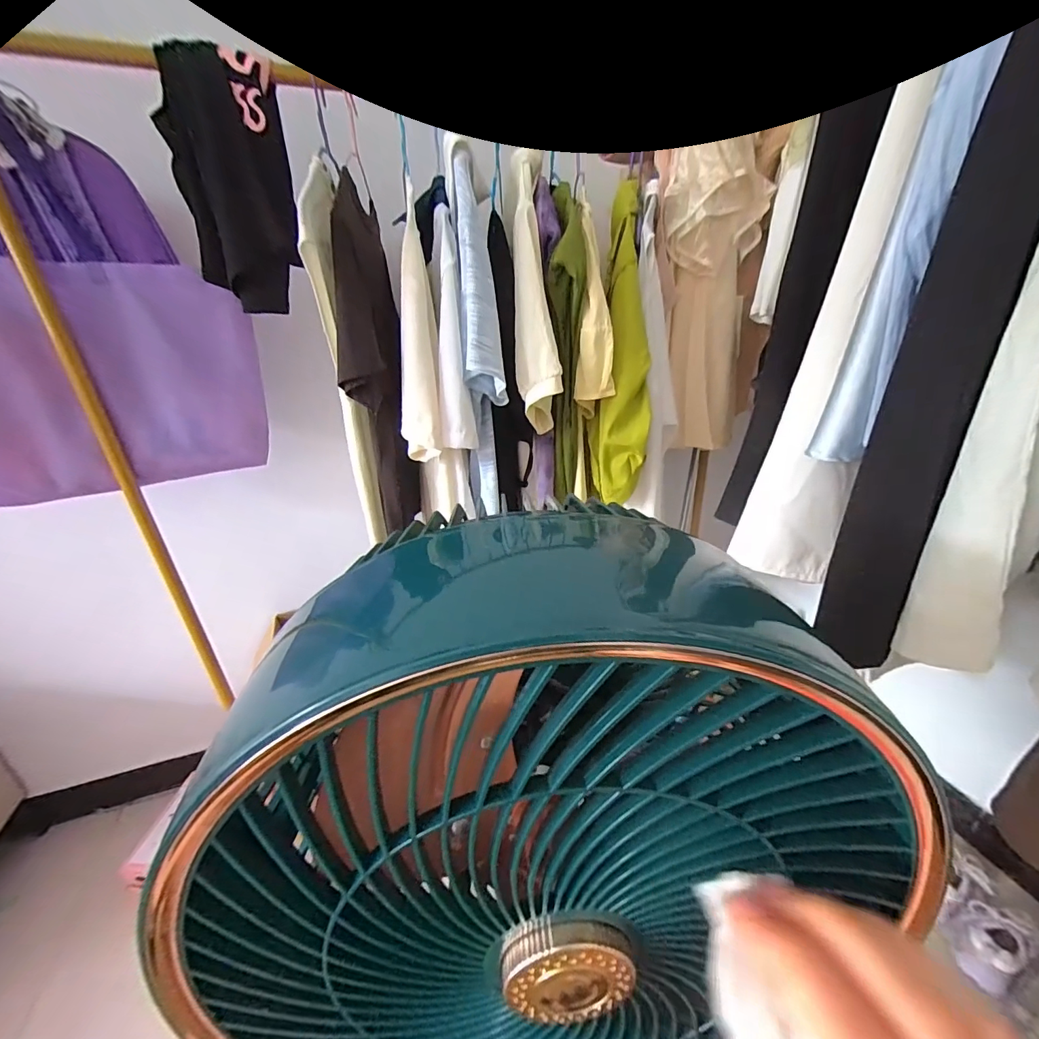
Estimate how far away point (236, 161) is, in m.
0.573
